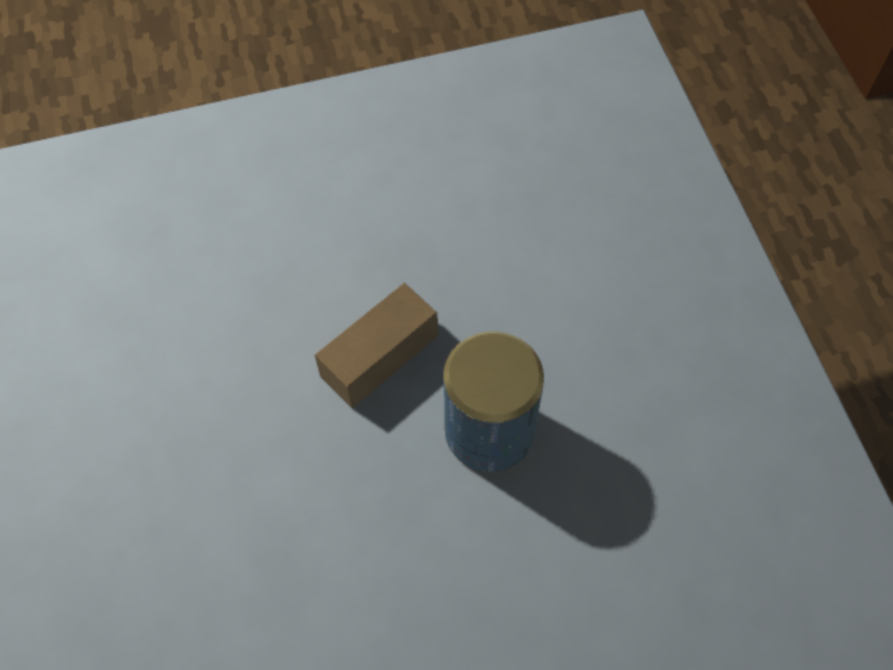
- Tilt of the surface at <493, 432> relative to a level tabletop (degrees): 90 deg
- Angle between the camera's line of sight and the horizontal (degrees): 62 deg
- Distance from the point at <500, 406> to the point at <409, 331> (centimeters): 14 cm
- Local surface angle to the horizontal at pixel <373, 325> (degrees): 0 deg
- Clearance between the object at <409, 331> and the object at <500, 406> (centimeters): 6 cm
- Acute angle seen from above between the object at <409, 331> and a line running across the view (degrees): 44 deg
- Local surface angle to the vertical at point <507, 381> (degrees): 90 deg
